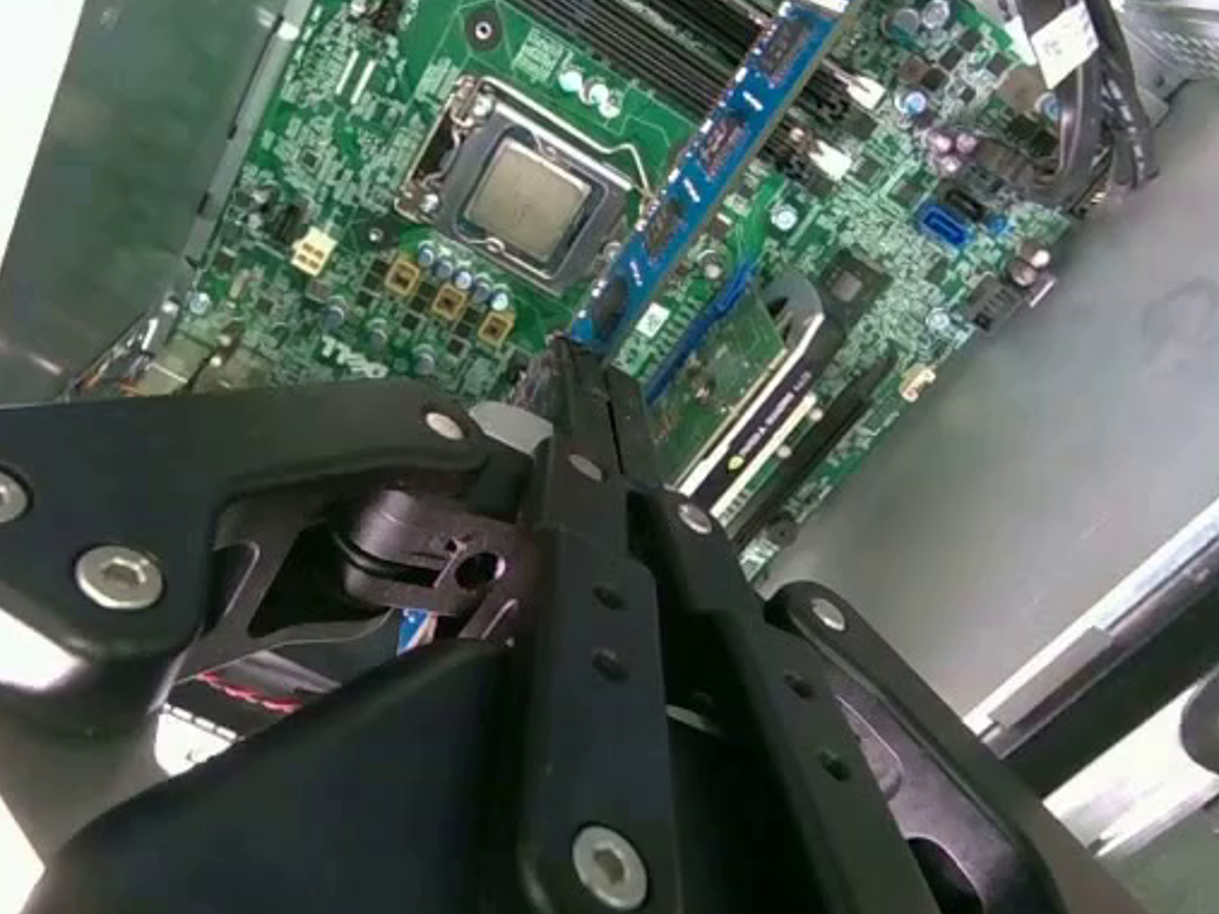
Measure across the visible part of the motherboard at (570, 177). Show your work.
True span ~ 25.3 cm
Endpoints: (278, 93), (1022, 307)
Span in the image = sqrt((1022 - 278)**2 + (307 - 93)**2) = 774 px
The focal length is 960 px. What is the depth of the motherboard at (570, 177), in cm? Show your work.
Distance from the camera = focal length * true span / span in the image = 960 * 25.3 / 774 = 31.4 cm
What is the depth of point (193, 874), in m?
0.059
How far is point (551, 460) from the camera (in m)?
0.126
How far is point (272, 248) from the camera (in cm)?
33.1
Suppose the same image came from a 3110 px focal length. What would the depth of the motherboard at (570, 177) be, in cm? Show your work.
Distance from the camera = focal length * true span / span in the image = 3110 * 25.3 / 774 = 101.7 cm
